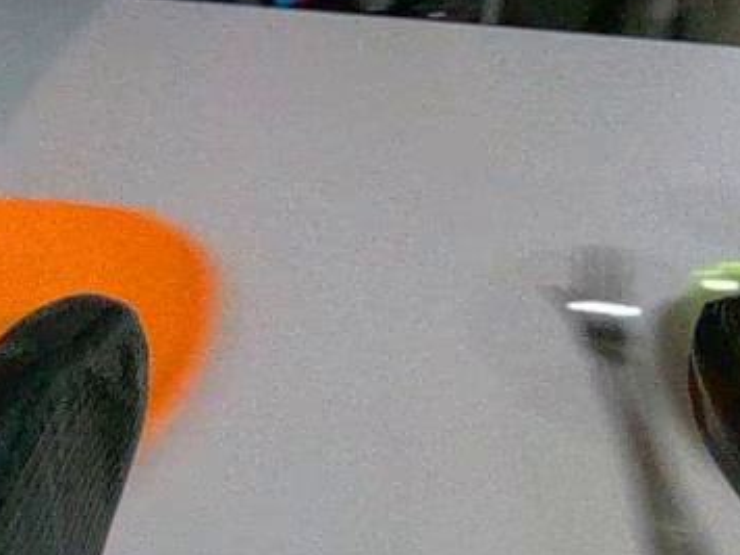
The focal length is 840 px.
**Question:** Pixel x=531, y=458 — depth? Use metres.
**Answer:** 0.297 m

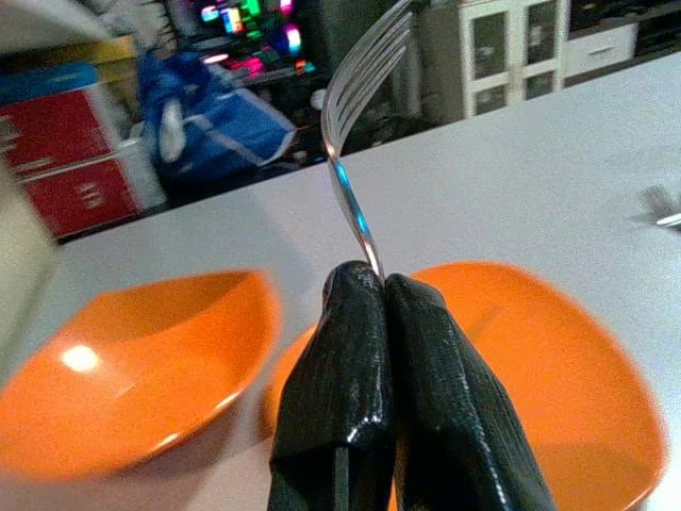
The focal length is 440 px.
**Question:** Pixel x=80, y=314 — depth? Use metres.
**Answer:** 0.352 m

